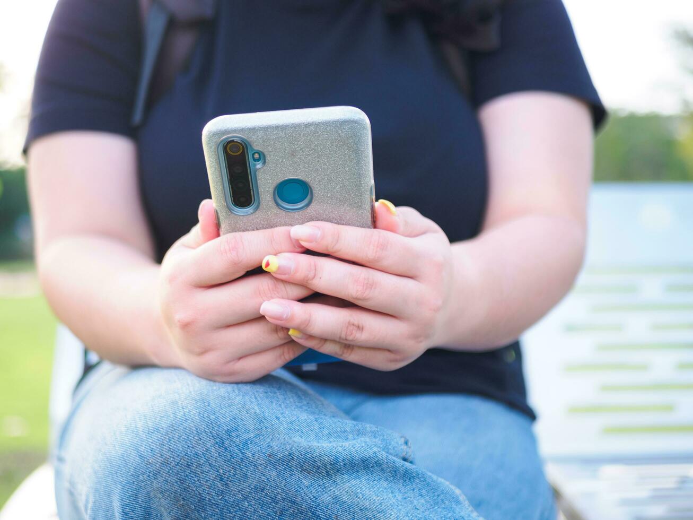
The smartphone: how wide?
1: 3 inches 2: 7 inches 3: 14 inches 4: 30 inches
1
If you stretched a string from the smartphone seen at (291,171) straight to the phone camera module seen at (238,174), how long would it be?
1 inch
